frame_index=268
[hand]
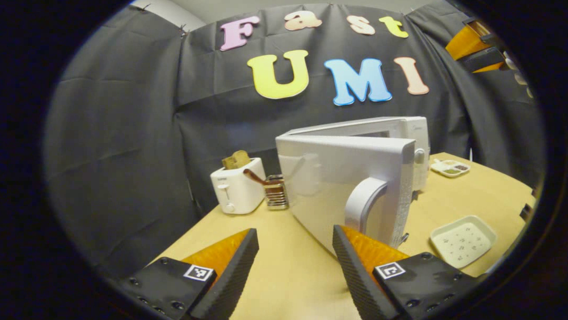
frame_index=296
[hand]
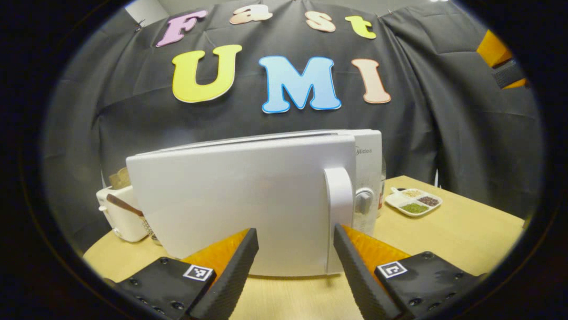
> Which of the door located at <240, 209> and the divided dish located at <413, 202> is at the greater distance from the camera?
the divided dish
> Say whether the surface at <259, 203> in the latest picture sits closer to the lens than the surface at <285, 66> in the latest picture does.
yep
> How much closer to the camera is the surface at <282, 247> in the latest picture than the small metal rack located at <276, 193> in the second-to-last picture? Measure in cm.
37.2 cm
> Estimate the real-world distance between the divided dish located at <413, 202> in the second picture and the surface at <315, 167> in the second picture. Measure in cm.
49.2 cm
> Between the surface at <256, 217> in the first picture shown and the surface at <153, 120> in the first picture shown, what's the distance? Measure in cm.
74.8 cm
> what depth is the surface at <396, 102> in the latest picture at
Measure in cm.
71.9 cm
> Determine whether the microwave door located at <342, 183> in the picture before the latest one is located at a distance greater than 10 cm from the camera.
yep
